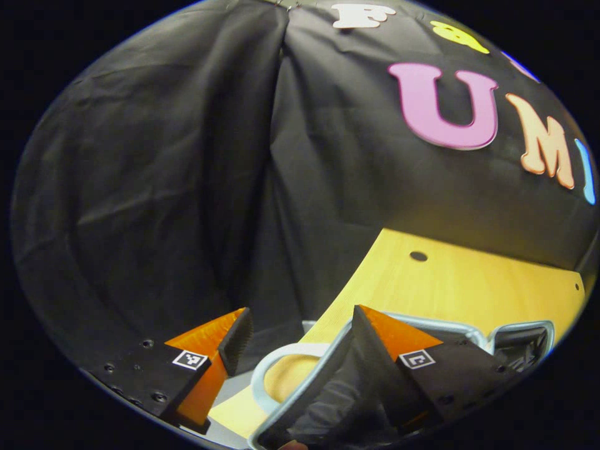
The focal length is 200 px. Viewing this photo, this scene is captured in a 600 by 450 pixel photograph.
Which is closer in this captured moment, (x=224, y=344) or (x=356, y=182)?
(x=224, y=344)

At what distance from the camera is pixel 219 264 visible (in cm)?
56.8

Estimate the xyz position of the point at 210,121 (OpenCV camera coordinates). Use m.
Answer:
(-0.249, -0.326, 0.445)

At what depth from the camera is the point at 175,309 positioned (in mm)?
441

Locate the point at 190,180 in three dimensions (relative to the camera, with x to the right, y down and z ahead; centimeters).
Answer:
(-28.3, -13.1, 45.4)

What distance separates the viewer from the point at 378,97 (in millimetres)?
428

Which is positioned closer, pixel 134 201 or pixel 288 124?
pixel 134 201

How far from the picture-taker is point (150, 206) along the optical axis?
39.3cm

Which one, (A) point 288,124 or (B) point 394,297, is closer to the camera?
(B) point 394,297

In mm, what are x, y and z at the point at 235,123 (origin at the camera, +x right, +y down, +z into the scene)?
(-194, -346, 506)

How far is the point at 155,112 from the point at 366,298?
0.698 meters

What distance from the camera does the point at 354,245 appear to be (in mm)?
701

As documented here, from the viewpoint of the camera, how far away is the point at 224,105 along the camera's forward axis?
45.8cm

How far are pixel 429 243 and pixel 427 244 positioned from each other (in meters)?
0.012

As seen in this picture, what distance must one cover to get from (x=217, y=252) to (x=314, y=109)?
589 mm

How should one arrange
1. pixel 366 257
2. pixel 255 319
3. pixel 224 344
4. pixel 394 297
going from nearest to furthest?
pixel 224 344, pixel 394 297, pixel 366 257, pixel 255 319

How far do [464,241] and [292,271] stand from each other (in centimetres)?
67.6

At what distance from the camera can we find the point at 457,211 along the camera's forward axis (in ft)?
1.510

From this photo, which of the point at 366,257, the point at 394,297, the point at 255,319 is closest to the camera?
the point at 394,297

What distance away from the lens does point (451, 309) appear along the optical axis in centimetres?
26.1

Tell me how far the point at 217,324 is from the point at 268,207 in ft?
2.014

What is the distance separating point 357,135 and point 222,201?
45.2 cm

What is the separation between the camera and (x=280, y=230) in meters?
0.749
